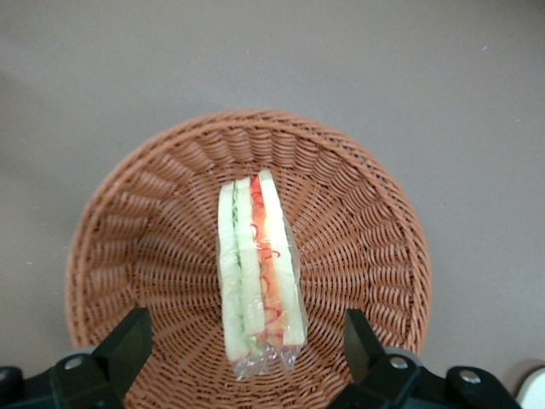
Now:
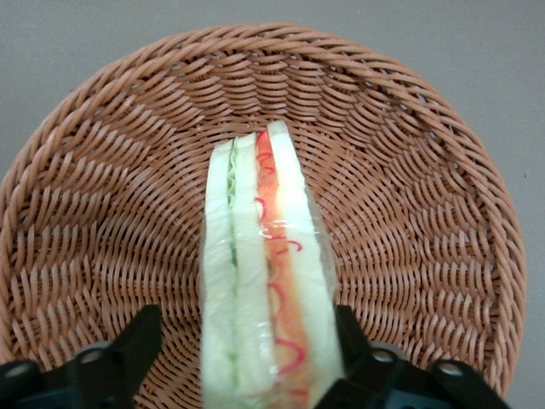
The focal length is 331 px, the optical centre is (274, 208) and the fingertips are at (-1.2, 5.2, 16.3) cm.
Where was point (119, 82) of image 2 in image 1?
[162, 147]
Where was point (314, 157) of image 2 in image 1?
[291, 192]
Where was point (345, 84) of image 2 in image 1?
[310, 147]
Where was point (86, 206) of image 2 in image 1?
[132, 227]
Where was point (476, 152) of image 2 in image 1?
[397, 194]
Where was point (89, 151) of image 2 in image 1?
[137, 190]
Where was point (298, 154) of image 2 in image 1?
[280, 191]
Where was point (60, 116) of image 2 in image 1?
[122, 169]
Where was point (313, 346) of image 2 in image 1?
[285, 309]
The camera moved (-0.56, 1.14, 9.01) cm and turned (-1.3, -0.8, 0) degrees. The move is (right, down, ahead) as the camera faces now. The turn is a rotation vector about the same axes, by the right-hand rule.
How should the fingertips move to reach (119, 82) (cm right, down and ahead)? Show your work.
In image 1: (162, 147)
Lens distortion: small
With the camera's turn undone = (162, 147) rotated by (1.3, 0.8, 0) degrees = (167, 140)
Disparity in y = 140 − 82 = 58 px
Pixels from centre = 140 − 208 = -68 px
Depth = (focal length × move down − pixels from centre × move ahead) / disparity = (331 × 1.14 − (-68) × 9.01) / 58 = (377.34 − (-612.68)) / 58 = 990.02 / 58 = 17.1 cm
Right of the camera = (x − centre x) × depth / focal length = (119 − 274) × 17.1 / 331 = -8.0 cm
Down from the camera = (y − centre y) × depth / focal length = (82 − 208) × 17.1 / 331 = -6.5 cm
From the fingertips = (right, down, depth) − fingertips = (-8.0, -6.5, 17.1) − (-1.2, 5.2, 16.3) = (-6.8, -11.7, 0.8) cm
Between the fingers? no
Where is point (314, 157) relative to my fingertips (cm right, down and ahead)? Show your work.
In image 1: (291, 192)
Lens distortion: small
With the camera's turn undone = (291, 192) rotated by (1.3, 0.8, 0) degrees = (296, 184)
Disparity in y = 184 − 157 = 27 px
Pixels from centre = 184 − 208 = -24 px
Depth = (focal length × move down − pixels from centre × move ahead) / disparity = (331 × 1.14 − (-24) × 9.01) / 27 = (377.34 − (-216.24)) / 27 = 593.58 / 27 = 22.0 cm
Right of the camera = (x − centre x) × depth / focal length = (314 − 274) × 22.0 / 331 = 2.7 cm
Down from the camera = (y − centre y) × depth / focal length = (157 − 208) × 22.0 / 331 = -3.4 cm
From the fingertips = (right, down, depth) − fingertips = (2.7, -3.4, 22.0) − (-1.2, 5.2, 16.3) = (3.9, -8.6, 5.7) cm
Between the fingers? no
